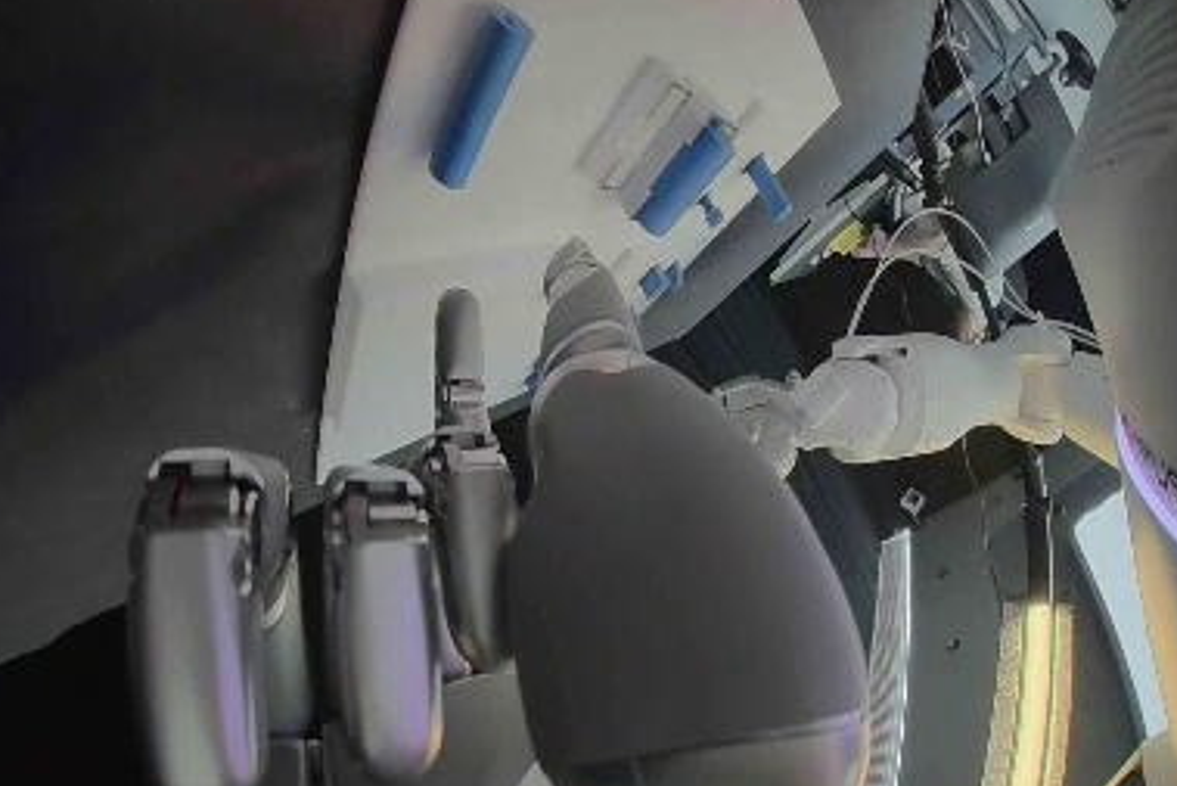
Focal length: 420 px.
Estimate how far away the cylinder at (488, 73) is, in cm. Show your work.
True size ≈ 4.9 cm
Endpoints: (443, 185), (514, 13)
Apparent size = sqrt((514 - 443)^2 + (185 - 13)^2) = 186 px
Distance from the camera = focal length * true size / apparent size = 420 * 4.9 / 186 = 11.1 cm
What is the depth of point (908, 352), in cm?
34.3
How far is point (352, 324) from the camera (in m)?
0.183
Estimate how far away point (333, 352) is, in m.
0.194
